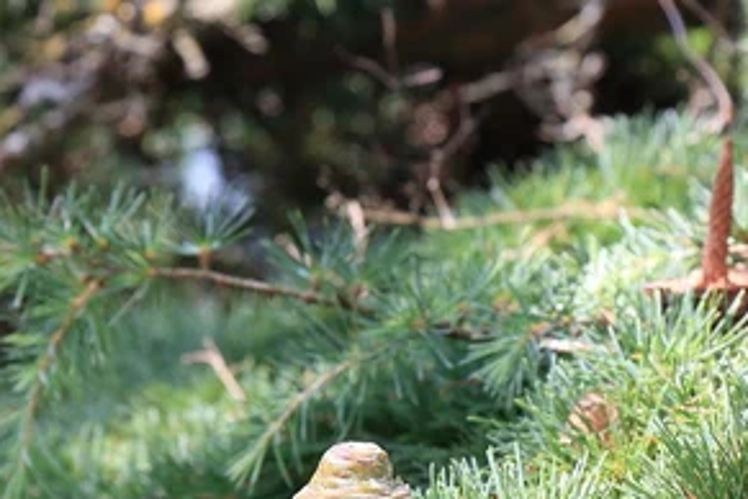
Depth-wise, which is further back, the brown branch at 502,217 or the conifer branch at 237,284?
The brown branch, by depth.
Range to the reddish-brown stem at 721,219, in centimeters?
Approximately 65.1 centimeters.
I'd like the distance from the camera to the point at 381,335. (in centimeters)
I'd say 67.8 centimeters.
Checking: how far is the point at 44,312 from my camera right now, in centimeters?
Its depth is about 69.3 centimeters.
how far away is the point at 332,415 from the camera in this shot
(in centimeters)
Roughly 72.9 centimeters from the viewpoint.
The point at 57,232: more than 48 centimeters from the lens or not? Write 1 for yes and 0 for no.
1
